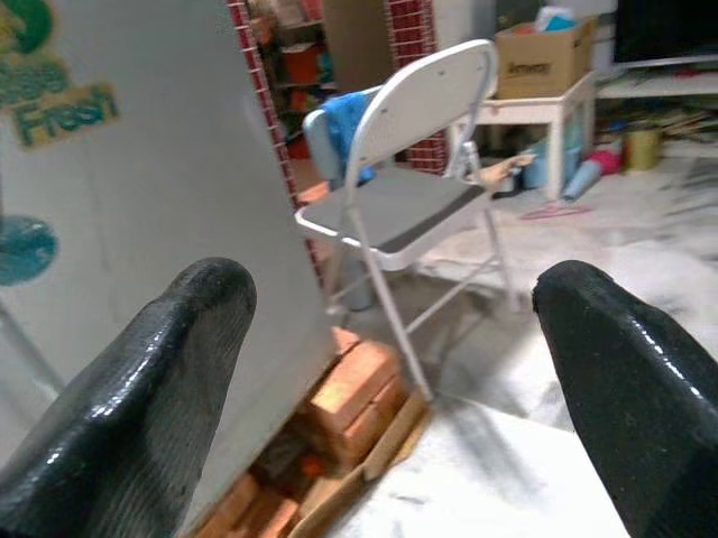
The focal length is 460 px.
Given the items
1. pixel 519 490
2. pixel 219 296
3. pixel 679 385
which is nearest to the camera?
pixel 679 385

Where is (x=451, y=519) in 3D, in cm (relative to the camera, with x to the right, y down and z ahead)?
(17.1, 48.1, 84.9)

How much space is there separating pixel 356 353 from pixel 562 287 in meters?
0.922

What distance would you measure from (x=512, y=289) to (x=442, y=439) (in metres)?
0.476

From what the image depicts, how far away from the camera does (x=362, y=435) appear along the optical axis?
0.935 metres

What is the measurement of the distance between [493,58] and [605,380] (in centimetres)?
99.6

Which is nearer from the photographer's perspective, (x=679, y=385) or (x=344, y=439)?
(x=679, y=385)

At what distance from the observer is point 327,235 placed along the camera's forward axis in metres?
1.036

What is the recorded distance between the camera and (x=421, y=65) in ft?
2.598

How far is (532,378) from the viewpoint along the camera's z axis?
107.1 cm

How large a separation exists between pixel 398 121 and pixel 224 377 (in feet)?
2.653

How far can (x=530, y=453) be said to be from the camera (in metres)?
0.920

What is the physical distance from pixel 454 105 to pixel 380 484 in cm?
80.6

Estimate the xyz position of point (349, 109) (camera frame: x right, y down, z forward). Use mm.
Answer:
(-28, -392, 1149)

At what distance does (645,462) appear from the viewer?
0.068m

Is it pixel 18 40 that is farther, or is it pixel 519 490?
pixel 519 490

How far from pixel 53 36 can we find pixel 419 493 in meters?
0.932

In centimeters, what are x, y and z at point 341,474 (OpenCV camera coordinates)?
(-4.0, 44.9, 96.3)

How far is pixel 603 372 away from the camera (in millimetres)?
77

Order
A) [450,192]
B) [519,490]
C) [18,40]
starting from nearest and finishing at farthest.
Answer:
[18,40], [519,490], [450,192]

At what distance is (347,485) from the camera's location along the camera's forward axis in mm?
901

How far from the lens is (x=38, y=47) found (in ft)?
1.534

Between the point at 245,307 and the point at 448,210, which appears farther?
the point at 448,210
